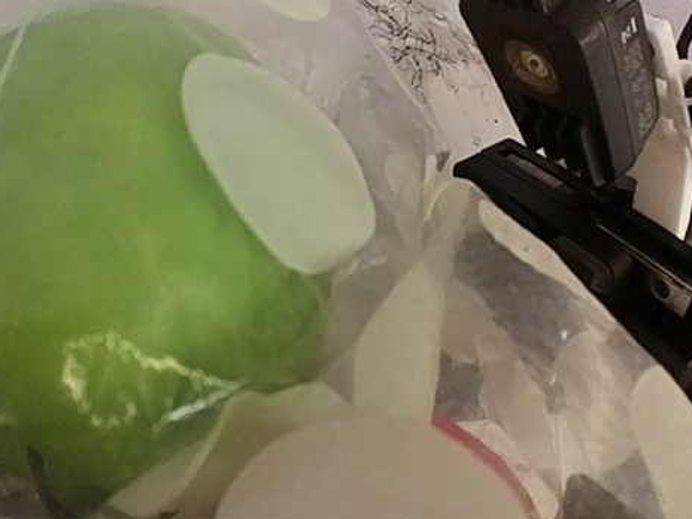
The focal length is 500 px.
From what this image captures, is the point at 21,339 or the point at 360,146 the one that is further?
the point at 360,146

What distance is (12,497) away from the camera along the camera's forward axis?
3.12 inches

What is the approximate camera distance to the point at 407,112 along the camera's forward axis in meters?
0.24

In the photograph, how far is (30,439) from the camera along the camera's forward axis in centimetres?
8.6

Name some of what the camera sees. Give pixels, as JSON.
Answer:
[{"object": "bag", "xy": [279, 166]}]

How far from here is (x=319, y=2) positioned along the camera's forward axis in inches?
8.07

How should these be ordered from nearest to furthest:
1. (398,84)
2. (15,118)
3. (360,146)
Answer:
(15,118)
(360,146)
(398,84)

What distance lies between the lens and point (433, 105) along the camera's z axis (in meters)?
0.26

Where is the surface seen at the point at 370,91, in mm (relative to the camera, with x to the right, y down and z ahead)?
(11, -75, 217)

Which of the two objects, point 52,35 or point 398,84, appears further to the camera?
point 398,84

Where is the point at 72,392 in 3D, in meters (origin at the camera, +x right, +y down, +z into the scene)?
(-0.057, 0.028, 0.092)

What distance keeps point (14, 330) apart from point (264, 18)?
0.14m

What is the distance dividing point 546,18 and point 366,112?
0.14 metres

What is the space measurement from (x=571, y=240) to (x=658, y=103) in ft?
0.15

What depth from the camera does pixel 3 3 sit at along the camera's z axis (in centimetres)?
10.0

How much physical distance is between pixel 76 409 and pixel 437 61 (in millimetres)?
264

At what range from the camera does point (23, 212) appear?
0.312ft

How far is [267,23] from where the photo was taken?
0.18 metres
